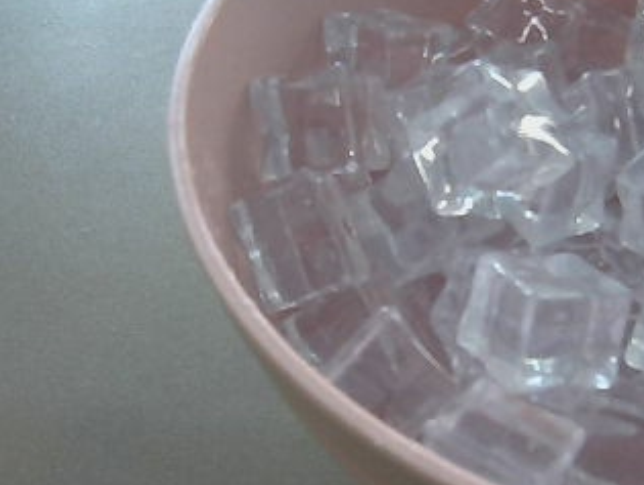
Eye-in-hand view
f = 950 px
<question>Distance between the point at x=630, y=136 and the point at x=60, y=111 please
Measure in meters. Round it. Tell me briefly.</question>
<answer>The point at x=630, y=136 and the point at x=60, y=111 are 0.20 m apart.</answer>
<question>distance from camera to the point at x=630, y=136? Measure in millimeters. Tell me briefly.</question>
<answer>Seen from the camera, the point at x=630, y=136 lies at a depth of 219 mm.</answer>
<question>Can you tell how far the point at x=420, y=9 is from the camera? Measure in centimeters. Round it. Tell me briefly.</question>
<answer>The point at x=420, y=9 is at a depth of 25 cm.</answer>
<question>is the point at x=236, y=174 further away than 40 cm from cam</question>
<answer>Nope.</answer>
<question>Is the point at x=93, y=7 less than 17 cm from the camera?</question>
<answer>Nope.</answer>
